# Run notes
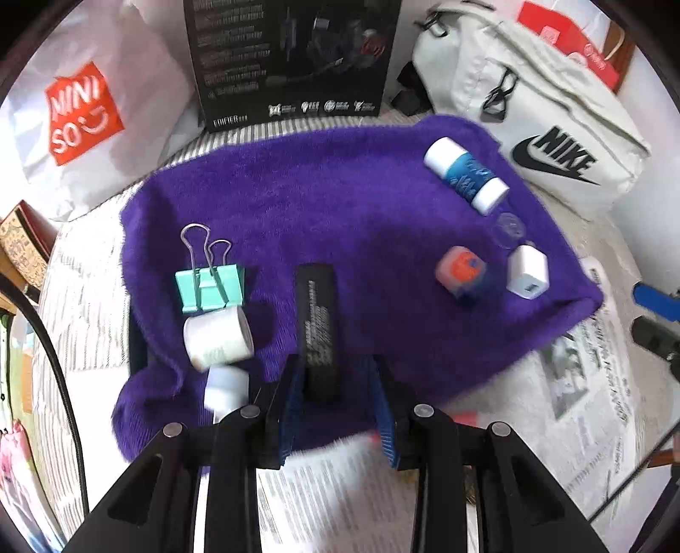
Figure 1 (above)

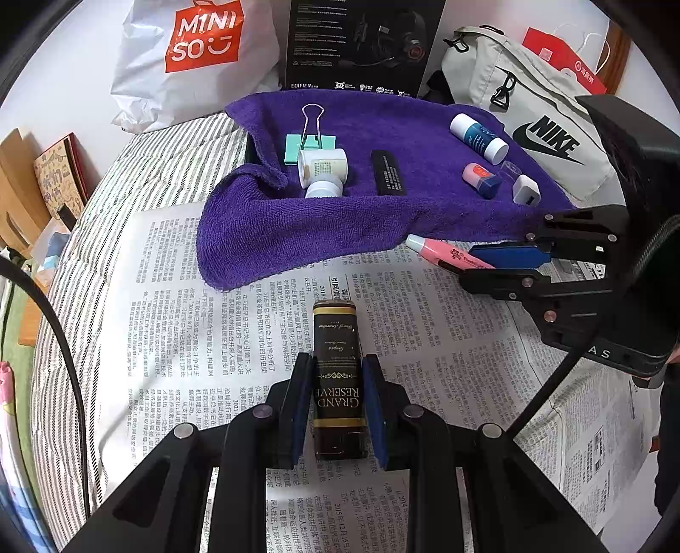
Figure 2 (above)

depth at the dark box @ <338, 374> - 4.4 inches
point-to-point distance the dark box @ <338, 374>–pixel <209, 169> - 8.1 inches
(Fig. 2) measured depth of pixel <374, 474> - 3.9 inches
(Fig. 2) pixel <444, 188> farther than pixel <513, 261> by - 2.3 inches
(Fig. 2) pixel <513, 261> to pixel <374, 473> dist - 6.0 inches
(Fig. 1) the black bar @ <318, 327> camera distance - 5.5 inches
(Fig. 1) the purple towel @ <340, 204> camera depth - 7.6 inches
